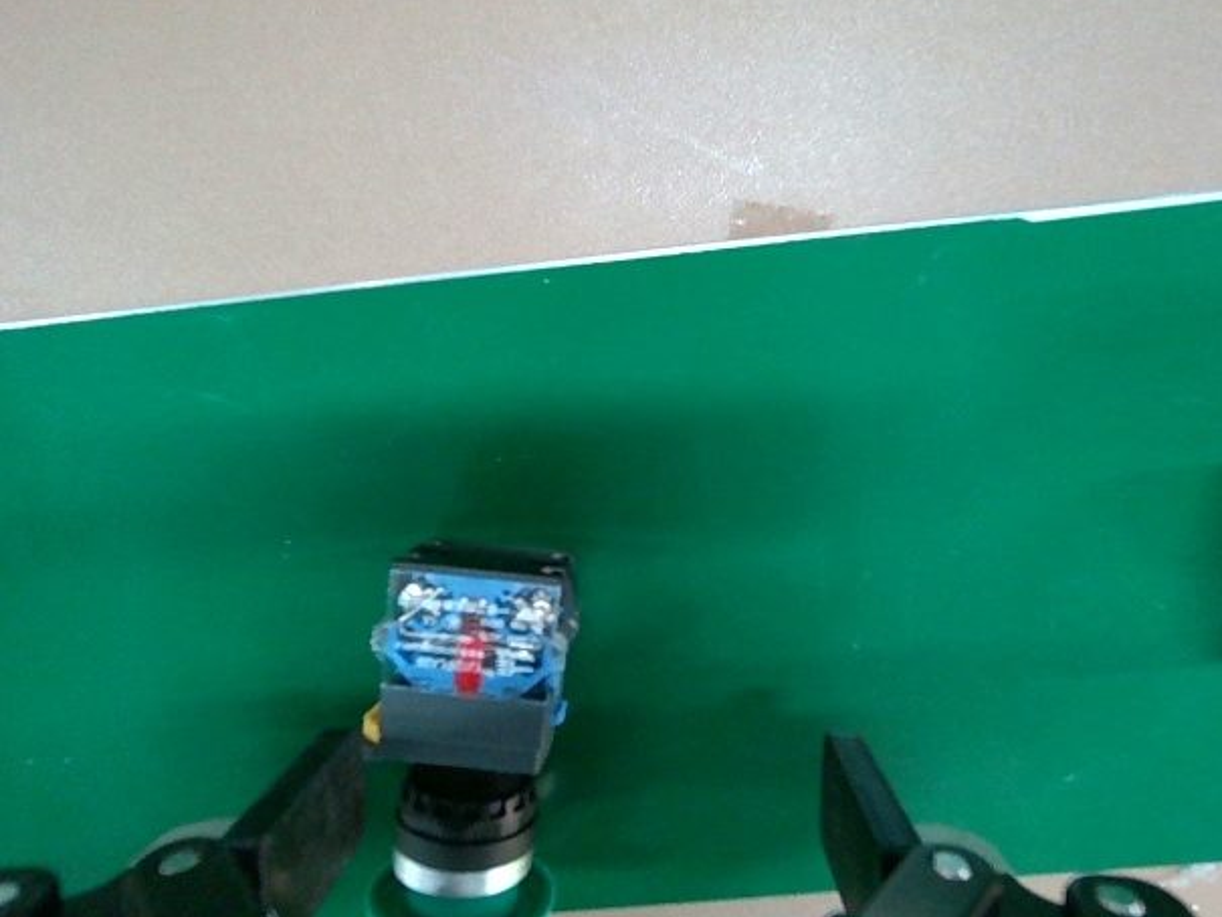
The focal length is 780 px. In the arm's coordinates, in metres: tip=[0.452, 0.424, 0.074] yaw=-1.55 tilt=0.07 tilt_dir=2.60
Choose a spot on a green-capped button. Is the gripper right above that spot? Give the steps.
Green-capped button: at (473, 679)
Spot straight below the gripper: (604, 728)
Offset right in the image: about -0.019 m
Offset up in the image: about 0.026 m
Image right, in the arm's axes = (cos(yaw), sin(yaw)) = (cos(-1.55), sin(-1.55)) = (0.021, -1.000)
Image up, in the arm's axes = (-sin(yaw), cos(yaw)) = (1.000, 0.021)
Move = offset right * image right + offset up * image up = -0.019 * (0.021, -1.000) + 0.026 * (1.000, 0.021) = (0.026, 0.020) m
Target = tip + move = (0.452, 0.424) + (0.026, 0.020) = (0.478, 0.444) m
Distance to move = sqrt(0.026^2 + 0.020^2) = 0.033 m
Lined up (within 0.02 m)? 0.033 >= 0.02, so no
